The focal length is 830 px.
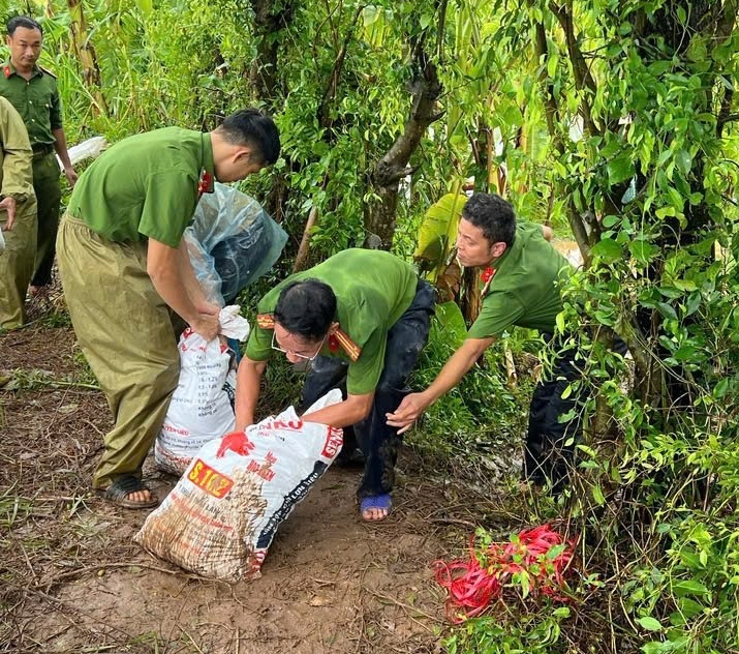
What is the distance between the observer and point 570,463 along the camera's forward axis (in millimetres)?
2739

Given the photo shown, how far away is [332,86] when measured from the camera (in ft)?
12.1

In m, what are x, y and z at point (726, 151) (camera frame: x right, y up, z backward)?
(0.88, 0.44, -2.13)

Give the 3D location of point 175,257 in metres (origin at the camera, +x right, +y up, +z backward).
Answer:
(-0.71, 0.25, -2.96)

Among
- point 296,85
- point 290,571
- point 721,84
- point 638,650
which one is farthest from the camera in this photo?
point 296,85

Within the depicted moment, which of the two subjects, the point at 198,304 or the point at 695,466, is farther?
the point at 198,304

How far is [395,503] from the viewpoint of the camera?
3398mm

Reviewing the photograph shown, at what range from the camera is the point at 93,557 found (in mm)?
2974

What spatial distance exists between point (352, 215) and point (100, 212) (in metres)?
1.12

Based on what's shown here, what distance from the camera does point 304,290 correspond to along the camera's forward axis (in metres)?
2.65

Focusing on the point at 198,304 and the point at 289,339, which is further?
the point at 198,304

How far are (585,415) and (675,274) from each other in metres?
0.54

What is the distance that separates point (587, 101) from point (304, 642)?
1818mm

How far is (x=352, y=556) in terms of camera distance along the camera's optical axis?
3042 millimetres

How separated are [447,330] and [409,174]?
76 cm

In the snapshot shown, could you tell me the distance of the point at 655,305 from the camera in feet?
7.36

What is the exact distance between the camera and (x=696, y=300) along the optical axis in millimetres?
2159

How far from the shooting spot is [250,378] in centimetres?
305

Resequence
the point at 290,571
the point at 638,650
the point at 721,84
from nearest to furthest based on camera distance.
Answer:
the point at 721,84 < the point at 638,650 < the point at 290,571

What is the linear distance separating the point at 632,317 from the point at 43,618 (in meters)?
2.05

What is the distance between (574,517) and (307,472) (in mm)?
877

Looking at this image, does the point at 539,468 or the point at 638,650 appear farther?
the point at 539,468

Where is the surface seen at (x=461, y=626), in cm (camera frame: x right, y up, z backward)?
(27, -90, -257)
